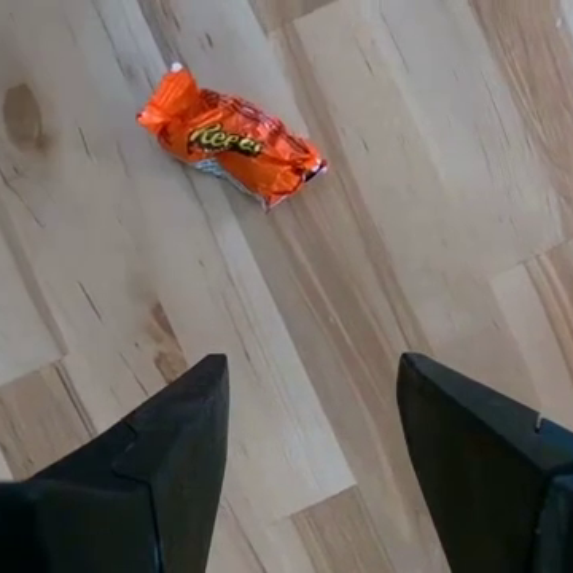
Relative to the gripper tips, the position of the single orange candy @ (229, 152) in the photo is higher.
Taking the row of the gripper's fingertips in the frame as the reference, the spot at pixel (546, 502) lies below it.
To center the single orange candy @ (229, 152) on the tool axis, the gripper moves 2.8 cm left and 3.4 cm up.
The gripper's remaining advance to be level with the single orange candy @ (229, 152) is 11.4 cm.
